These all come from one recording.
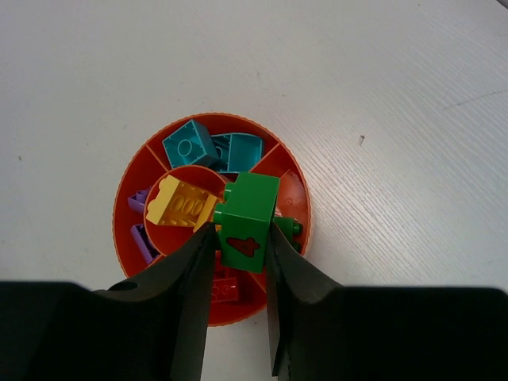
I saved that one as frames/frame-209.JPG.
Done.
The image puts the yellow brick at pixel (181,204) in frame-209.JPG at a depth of 205mm.
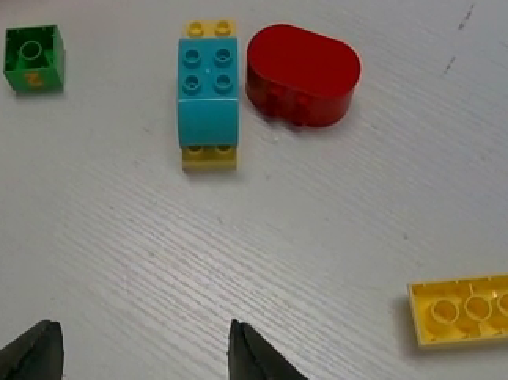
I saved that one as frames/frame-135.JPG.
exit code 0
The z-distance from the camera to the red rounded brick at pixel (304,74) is 353mm.
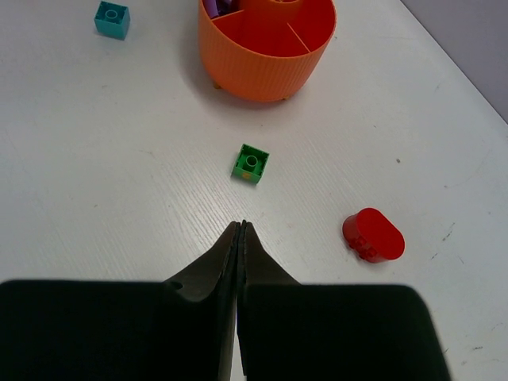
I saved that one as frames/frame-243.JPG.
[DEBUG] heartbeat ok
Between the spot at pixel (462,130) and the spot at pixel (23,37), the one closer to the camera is the spot at pixel (23,37).
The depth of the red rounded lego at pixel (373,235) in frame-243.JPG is 332mm.
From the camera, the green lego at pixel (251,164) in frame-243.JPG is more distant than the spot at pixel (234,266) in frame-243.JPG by 258mm.
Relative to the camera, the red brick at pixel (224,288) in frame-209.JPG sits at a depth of 227mm.
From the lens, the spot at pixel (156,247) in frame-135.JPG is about 340mm away.
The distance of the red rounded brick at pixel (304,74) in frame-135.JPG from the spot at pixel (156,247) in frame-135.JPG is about 125mm.
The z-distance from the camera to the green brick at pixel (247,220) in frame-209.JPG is 127mm.
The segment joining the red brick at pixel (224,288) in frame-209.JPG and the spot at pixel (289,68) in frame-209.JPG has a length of 224mm.
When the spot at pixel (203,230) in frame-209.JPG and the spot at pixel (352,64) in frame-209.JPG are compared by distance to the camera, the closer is the spot at pixel (203,230) in frame-209.JPG.
